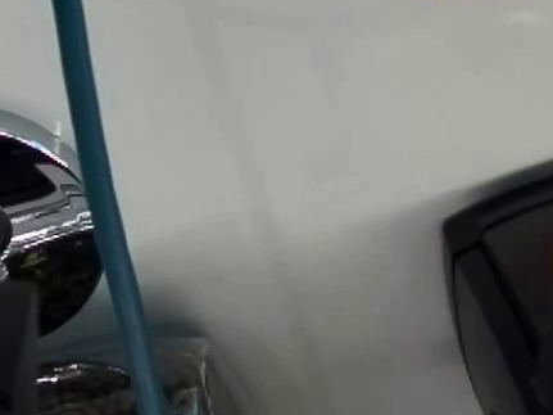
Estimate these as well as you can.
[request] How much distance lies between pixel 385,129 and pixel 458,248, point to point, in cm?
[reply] Approx. 6.5 cm
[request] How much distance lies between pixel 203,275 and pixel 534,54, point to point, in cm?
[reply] Approx. 17.3 cm
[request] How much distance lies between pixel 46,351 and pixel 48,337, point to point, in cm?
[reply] Approx. 1.2 cm
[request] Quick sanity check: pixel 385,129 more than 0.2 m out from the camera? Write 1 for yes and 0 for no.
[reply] 1
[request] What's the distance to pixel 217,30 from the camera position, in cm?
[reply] Approx. 38.2 cm
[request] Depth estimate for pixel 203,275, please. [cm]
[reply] Approx. 45.3 cm
